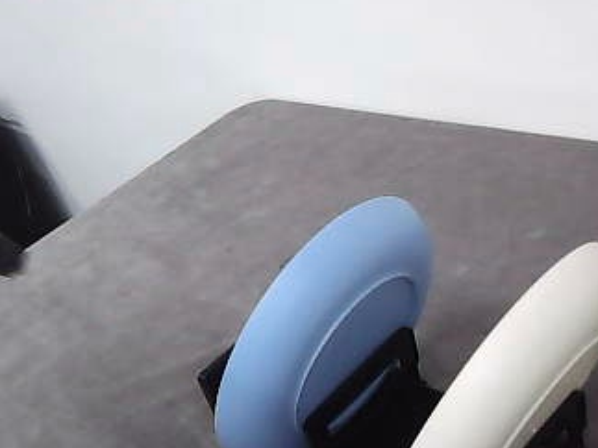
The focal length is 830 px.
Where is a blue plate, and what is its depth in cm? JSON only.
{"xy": [352, 286], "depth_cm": 48.1}
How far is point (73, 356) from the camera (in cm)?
79.2
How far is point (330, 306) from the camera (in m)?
0.472
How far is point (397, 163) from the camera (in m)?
0.906
